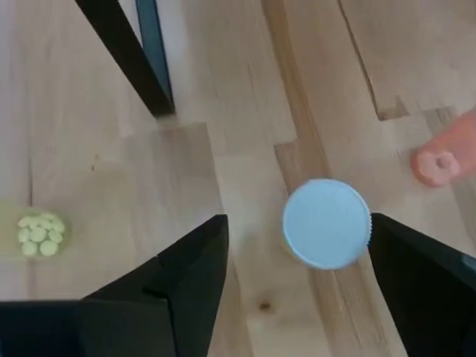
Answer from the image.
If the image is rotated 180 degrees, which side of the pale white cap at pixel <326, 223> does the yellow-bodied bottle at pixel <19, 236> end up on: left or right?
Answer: right
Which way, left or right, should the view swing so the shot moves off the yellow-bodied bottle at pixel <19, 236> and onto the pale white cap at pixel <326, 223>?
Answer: right
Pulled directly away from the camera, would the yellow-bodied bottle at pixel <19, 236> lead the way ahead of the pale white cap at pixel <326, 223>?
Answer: yes
